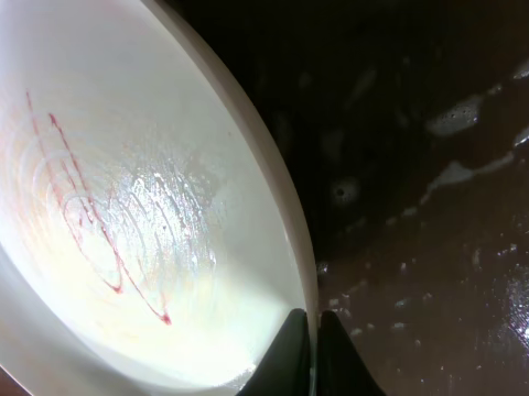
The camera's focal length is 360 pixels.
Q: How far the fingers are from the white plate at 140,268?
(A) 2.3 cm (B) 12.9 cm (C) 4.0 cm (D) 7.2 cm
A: (D) 7.2 cm
